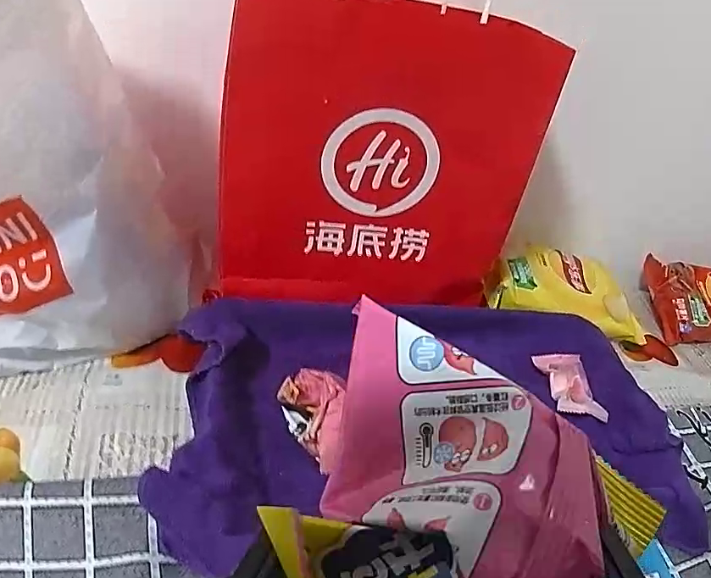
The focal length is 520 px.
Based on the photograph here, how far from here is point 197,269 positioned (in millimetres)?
432

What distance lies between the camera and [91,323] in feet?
1.16

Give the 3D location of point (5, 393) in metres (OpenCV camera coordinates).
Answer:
(-0.284, 0.064, 0.343)

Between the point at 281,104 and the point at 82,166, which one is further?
the point at 281,104

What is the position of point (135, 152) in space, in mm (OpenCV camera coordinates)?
(-158, -103, 342)

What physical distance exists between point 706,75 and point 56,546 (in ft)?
2.43

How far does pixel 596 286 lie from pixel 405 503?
48.9 centimetres

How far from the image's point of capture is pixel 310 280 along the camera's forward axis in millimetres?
420

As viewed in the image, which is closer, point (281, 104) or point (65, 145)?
point (65, 145)

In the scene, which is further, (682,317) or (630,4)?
(682,317)

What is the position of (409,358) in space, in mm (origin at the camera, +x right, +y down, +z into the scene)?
(11, 14, 104)

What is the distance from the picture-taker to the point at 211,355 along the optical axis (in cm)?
35.0

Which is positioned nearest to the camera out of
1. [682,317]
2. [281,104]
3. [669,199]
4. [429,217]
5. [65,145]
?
[65,145]

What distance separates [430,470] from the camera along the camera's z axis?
95mm

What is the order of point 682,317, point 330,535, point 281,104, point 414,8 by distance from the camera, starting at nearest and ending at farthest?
point 330,535 → point 414,8 → point 281,104 → point 682,317

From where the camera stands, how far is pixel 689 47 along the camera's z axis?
45.1 centimetres

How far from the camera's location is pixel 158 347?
40.6 centimetres

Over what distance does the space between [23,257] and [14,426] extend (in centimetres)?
12.2

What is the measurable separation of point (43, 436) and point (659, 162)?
0.67 m

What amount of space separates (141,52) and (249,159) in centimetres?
16.5

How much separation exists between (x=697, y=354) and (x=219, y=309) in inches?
20.84

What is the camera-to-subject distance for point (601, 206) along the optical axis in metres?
0.56

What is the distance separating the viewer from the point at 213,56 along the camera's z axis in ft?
1.33
